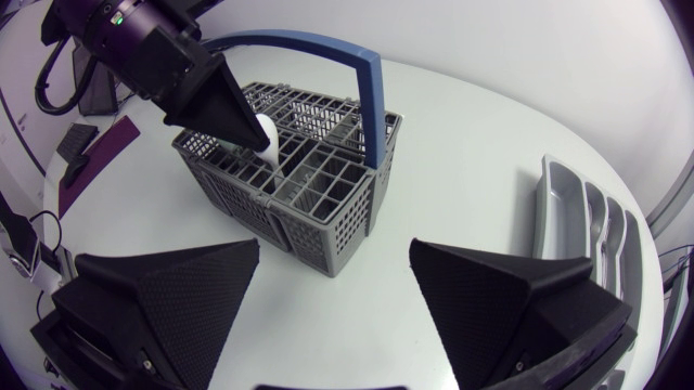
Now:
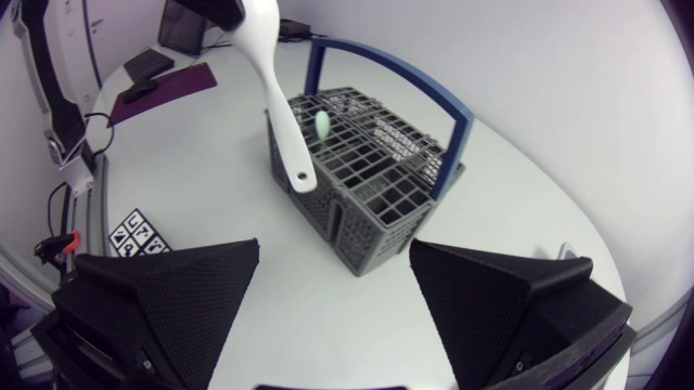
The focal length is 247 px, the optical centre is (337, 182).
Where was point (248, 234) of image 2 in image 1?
hidden
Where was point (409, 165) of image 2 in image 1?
[333, 139]
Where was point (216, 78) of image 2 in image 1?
[138, 127]
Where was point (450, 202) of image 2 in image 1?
[405, 155]
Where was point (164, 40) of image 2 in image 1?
[86, 109]
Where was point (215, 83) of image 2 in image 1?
[138, 133]
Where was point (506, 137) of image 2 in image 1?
[443, 70]
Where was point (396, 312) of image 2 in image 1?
[388, 298]
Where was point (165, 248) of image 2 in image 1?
hidden
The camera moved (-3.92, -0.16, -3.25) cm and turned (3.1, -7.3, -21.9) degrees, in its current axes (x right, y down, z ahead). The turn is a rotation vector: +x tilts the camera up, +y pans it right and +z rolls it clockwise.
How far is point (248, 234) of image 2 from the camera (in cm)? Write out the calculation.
Match in image 1: hidden, so can't triangulate
Estimated depth: about 30.5 cm
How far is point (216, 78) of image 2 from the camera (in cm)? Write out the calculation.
Match in image 1: (138, 127)
Lens distortion: too large to triangulate
Estimated depth: about 61.4 cm
